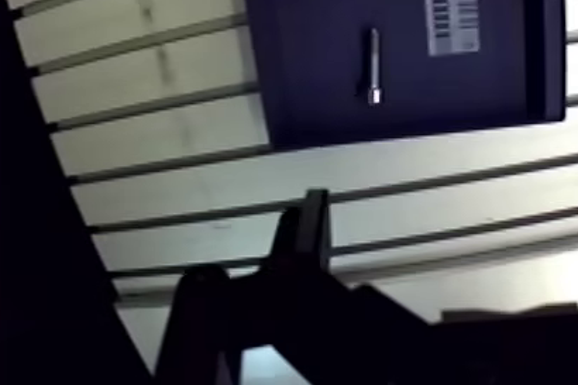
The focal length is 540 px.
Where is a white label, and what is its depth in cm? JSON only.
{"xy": [450, 16], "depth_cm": 36.2}
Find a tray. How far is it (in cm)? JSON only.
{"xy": [322, 52], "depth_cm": 37.2}
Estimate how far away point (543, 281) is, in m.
0.45
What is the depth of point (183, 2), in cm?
36.1
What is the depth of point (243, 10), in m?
0.36
